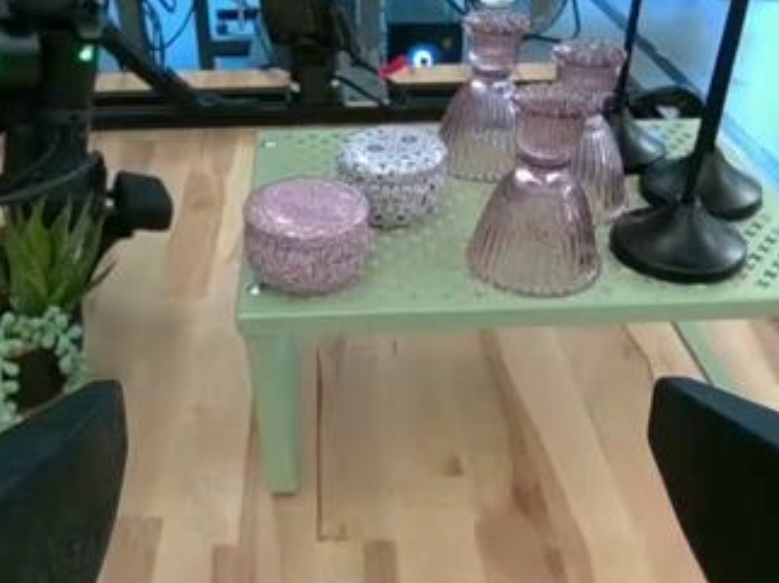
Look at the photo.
What's the straight-line gap from fingertip to the black candlestick located at (x=681, y=245)? Reply in plain English.
Answer:
Distance is 336 mm.
